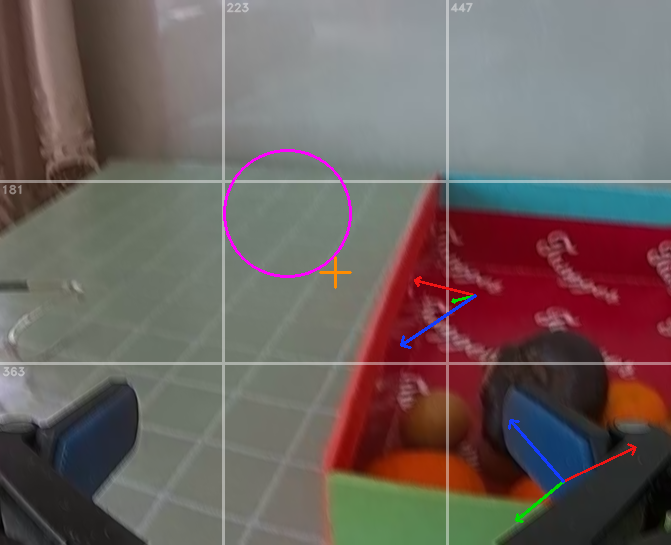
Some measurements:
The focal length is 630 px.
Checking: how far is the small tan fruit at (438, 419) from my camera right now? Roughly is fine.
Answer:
About 0.22m.
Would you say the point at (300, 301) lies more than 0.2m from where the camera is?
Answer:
Yes.
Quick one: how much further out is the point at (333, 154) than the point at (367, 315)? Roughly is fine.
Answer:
About 0.25m.
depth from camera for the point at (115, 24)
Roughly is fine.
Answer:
About 0.60m.
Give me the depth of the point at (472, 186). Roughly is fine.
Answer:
About 0.36m.
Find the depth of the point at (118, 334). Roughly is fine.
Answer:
About 0.33m.
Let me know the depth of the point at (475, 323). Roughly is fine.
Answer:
About 0.32m.
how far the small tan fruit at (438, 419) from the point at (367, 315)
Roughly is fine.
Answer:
About 0.12m.
